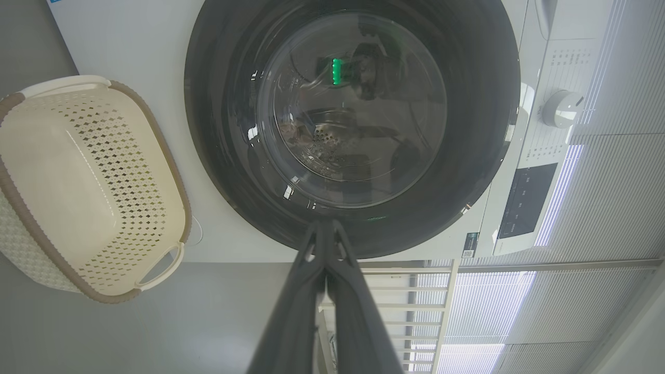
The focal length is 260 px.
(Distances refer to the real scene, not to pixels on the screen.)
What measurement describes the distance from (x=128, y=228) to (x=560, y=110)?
739mm

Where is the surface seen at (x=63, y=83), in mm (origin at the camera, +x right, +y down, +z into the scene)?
(-308, -112, 268)

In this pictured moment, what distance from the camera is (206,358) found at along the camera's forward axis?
26.80 inches

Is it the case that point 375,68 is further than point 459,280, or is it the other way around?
point 459,280

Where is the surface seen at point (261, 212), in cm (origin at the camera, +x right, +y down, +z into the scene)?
(-12.0, 5.1, 42.4)

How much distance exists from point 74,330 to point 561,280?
6.458 ft

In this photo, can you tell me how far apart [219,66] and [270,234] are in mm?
272

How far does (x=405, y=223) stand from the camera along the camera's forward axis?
0.415 meters

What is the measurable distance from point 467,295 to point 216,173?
1674 millimetres

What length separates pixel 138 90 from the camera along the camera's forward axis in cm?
39.1

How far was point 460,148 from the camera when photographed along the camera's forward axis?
362 millimetres

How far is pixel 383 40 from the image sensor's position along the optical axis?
34.3 cm

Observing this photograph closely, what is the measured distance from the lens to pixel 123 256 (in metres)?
0.408

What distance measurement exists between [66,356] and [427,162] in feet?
2.057

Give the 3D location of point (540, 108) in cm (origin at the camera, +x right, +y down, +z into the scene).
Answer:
(30.0, -10.7, 35.5)

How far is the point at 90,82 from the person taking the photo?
29.8 cm

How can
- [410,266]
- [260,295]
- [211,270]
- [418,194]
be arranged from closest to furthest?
[418,194]
[211,270]
[260,295]
[410,266]

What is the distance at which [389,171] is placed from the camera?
415 mm

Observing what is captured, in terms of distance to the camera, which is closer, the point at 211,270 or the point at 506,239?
the point at 506,239

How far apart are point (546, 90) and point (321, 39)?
32.3 centimetres

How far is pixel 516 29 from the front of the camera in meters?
0.305

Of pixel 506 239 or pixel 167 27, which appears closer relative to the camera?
pixel 167 27

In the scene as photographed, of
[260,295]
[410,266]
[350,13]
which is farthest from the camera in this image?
[410,266]
